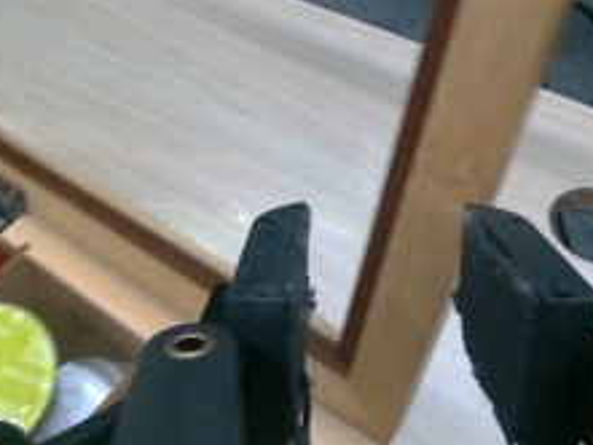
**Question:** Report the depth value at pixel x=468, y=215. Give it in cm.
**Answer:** Roughly 9.6 cm.

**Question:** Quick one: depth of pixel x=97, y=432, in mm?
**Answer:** Roughly 66 mm.

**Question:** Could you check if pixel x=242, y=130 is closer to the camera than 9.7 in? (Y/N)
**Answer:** N

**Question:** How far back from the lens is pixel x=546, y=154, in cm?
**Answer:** Its depth is about 32.6 cm.

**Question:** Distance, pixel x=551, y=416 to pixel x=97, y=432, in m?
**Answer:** approx 0.056 m

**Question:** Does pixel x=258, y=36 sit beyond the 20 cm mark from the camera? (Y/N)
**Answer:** Y

